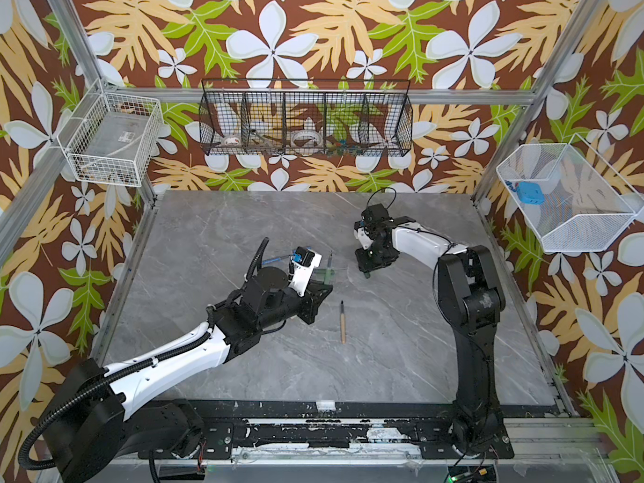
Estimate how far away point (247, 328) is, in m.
0.594
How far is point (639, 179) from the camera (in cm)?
67.6
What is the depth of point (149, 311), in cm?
95.4
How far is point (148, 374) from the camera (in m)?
0.463
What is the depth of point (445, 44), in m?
0.859
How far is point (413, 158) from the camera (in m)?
1.143
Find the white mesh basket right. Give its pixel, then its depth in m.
(574, 201), 0.824 m
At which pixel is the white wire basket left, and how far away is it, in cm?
(112, 138), 87.4 cm
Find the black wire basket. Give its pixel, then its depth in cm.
(246, 116), 98.6 cm
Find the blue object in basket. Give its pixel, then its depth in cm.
(530, 193), 87.2 cm
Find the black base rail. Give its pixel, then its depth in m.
(237, 430), 0.774 m
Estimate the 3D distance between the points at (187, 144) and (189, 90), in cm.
19.6
